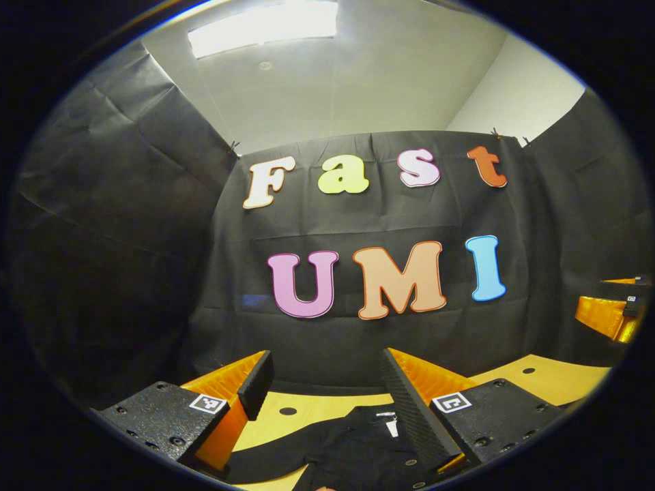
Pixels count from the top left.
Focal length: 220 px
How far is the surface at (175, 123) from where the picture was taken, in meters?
0.546

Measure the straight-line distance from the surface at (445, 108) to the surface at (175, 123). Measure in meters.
2.265

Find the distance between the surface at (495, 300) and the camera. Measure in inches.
24.3

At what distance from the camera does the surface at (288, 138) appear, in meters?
2.274

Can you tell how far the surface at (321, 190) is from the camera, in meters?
0.926

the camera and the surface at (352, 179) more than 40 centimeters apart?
Yep.

